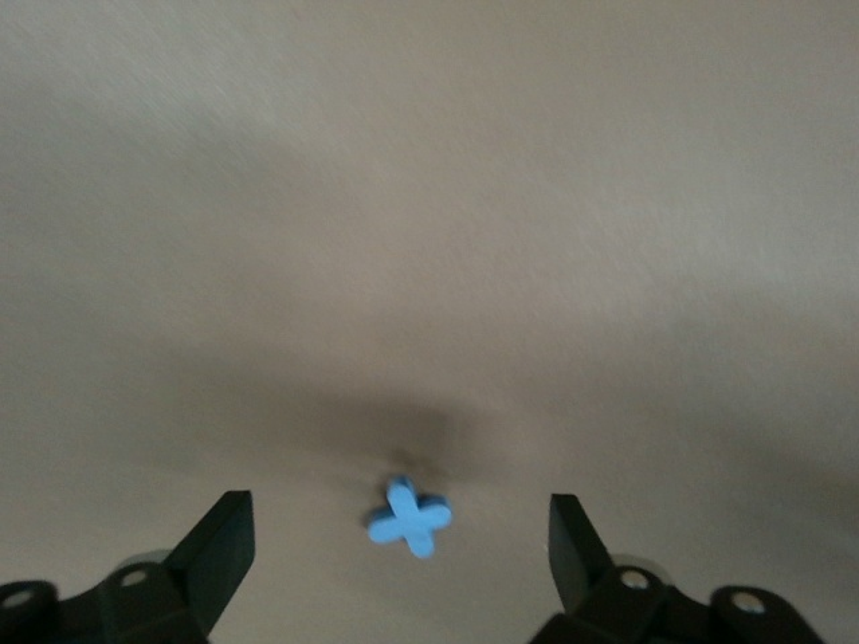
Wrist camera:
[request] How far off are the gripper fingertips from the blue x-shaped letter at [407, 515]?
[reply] Approx. 0.6 inches.
